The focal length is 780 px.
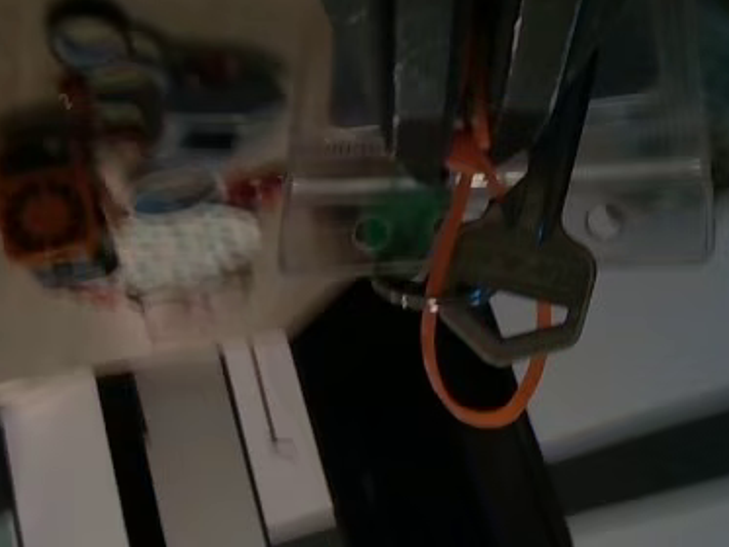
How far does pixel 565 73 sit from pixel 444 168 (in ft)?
0.069

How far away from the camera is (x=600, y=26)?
75 millimetres

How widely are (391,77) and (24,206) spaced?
0.465m

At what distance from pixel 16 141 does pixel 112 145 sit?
0.199ft

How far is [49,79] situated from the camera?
1.497 ft

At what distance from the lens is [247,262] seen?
2.796 ft

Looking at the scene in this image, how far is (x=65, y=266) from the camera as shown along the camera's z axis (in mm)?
507

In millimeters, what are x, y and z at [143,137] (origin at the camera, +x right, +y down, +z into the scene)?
(-145, -89, 511)

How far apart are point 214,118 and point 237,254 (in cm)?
35.5

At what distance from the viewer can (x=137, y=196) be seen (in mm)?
607

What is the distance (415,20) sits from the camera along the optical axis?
0.071 meters

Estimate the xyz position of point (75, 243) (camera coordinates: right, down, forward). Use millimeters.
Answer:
(-181, -19, 489)

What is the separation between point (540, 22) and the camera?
0.243ft

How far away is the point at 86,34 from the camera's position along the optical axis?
1.357 feet

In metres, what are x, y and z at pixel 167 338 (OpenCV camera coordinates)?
(-0.270, 0.090, 1.069)

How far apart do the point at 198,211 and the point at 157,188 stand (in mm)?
79

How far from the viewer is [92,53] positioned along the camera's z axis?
428mm
